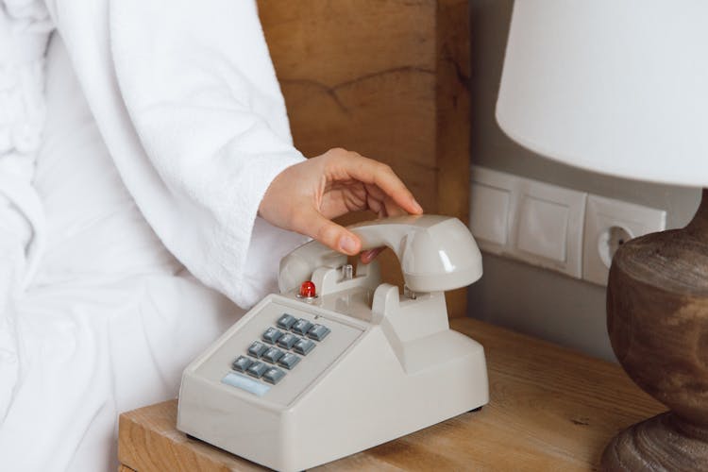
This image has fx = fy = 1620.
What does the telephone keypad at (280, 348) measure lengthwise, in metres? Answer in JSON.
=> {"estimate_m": 0.08}
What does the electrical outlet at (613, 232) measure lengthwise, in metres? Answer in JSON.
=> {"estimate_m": 0.09}
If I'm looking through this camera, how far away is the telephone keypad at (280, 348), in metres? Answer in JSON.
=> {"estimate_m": 1.32}
